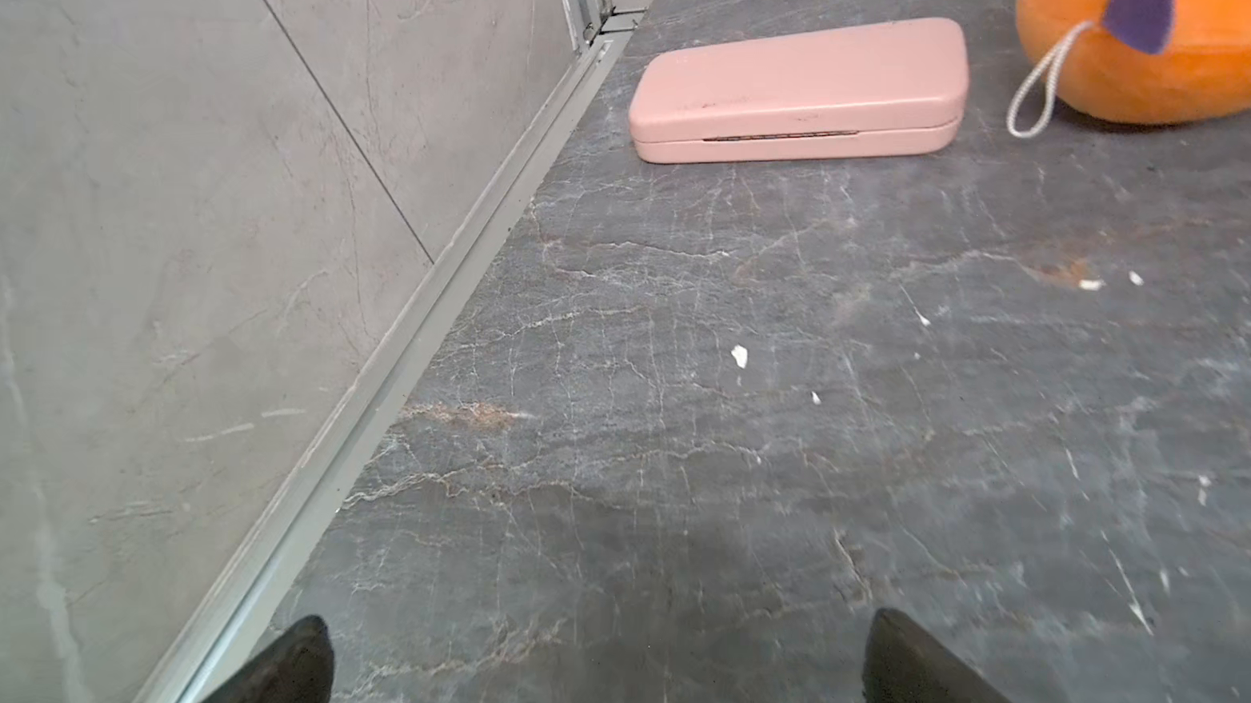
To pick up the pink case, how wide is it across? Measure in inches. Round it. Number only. 3
